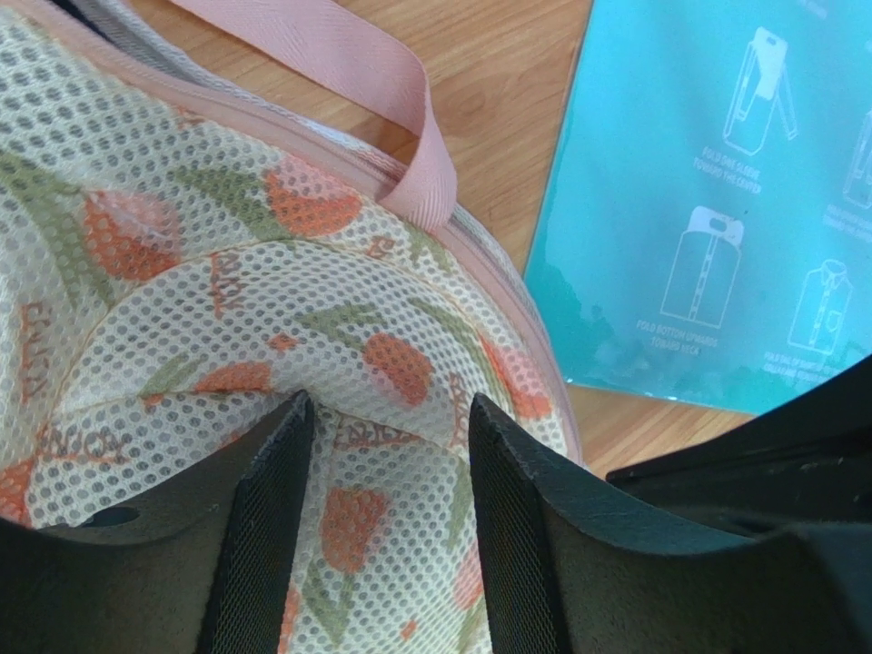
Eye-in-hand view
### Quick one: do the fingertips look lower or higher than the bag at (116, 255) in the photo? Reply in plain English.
In the photo, the fingertips appear lower than the bag at (116, 255).

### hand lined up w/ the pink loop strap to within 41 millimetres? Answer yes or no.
No.

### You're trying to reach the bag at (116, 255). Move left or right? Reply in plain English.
My answer: left.

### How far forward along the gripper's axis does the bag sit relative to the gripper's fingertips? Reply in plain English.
About 25 millimetres along the axis.

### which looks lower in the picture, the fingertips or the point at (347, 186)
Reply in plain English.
The fingertips are lower in the picture.

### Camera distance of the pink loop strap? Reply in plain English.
The depth is 159 millimetres.

